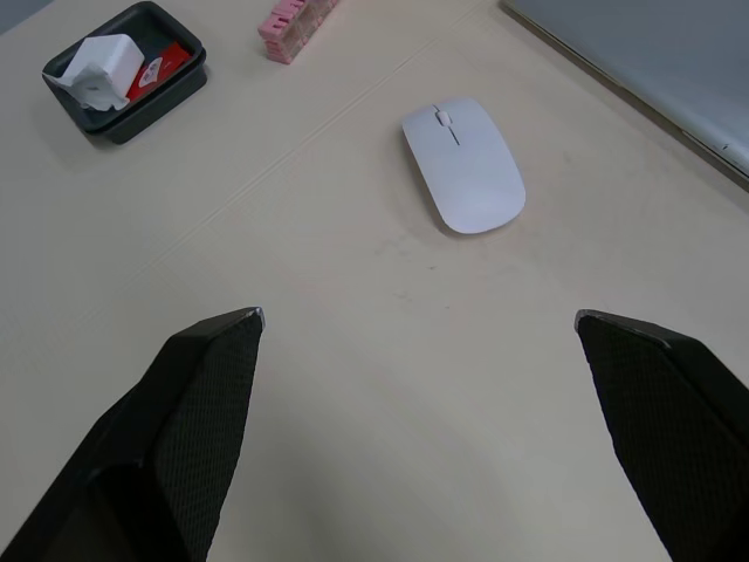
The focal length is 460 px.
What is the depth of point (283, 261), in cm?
29.9
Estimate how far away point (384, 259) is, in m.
0.28
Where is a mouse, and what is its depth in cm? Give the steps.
Position in the image: (465, 164)
Edge pixels: (425, 183), (508, 146)
Apparent span = sqrt((508 - 425)**2 + (183 - 146)**2) = 91 px
Real span ~ 5.6 cm
Distance from the camera = focal length * real span / apparent span = 460 * 5.6 / 91 = 28.3 cm
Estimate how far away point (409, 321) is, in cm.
26.3
